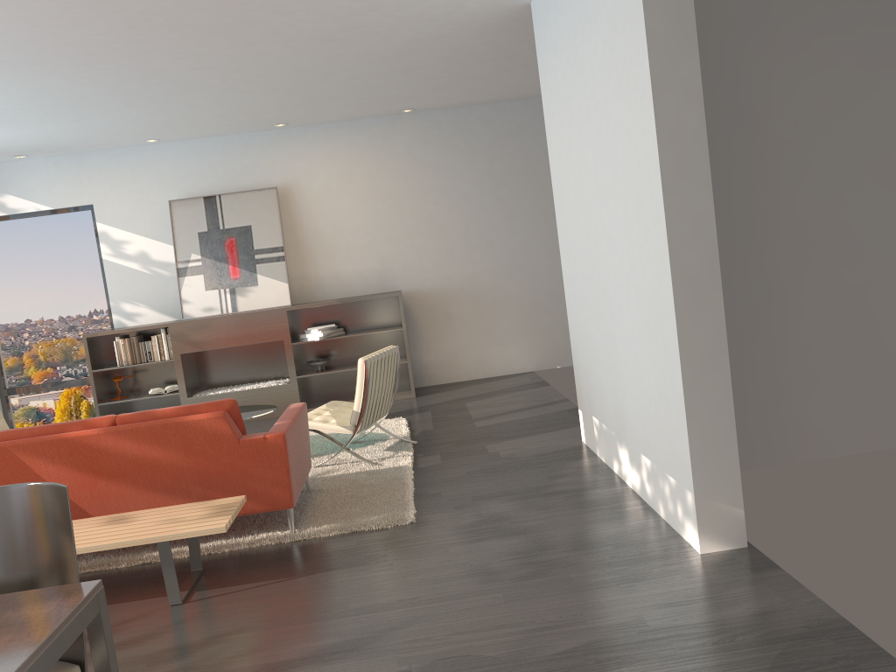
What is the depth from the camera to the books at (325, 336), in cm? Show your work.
Edge pixels: (299, 338), (345, 333)
Physical span across the line of sight: about 51.1 cm
Span in the image = sqrt((345 - 299)^2 + (338 - 333)^2) = 46 px
Focal length: about 780 px
Depth = focal length * physical span / span in the image = 780 * 51.1 / 46 = 866.5 cm
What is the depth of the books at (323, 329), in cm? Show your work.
Edge pixels: (305, 332), (337, 327)
Physical span across the line of sight: about 36.2 cm
Span in the image = sqrt((337 - 305)^2 + (332 - 327)^2) = 32 px
Depth = focal length * physical span / span in the image = 780 * 36.2 / 32 = 882.4 cm
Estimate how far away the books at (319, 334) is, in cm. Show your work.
Edge pixels: (299, 336), (345, 332)
Physical span across the line of sight: about 50.7 cm
Span in the image = sqrt((345 - 299)^2 + (336 - 332)^2) = 46 px
Depth = focal length * physical span / span in the image = 780 * 50.7 / 46 = 859.7 cm
